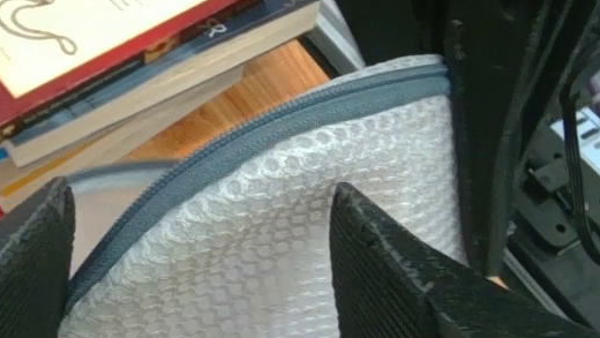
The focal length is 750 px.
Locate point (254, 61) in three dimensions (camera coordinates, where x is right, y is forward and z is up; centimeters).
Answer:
(-3.4, 53.7, 7.8)

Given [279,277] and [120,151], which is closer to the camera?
[279,277]

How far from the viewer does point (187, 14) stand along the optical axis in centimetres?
43.3

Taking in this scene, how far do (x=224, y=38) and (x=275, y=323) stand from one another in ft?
0.978

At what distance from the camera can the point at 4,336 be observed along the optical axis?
0.096 m

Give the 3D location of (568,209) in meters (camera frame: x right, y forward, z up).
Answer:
(0.165, 0.496, -0.024)

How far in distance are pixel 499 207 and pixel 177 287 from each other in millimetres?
81

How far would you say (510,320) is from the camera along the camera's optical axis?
3.54 inches

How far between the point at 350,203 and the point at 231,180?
2.2 cm

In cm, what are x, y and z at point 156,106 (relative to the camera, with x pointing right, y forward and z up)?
(-9.0, 45.8, 3.9)

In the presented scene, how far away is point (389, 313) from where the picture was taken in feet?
0.352

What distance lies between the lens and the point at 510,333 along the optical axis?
85mm

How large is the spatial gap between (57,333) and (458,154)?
9.5cm

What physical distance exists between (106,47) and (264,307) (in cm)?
28.4

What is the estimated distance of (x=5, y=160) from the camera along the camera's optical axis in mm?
390

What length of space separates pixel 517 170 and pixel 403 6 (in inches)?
2.40

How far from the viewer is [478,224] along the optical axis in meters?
0.183

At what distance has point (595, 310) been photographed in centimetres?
46.7

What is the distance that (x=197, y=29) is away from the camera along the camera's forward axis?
43.8 centimetres
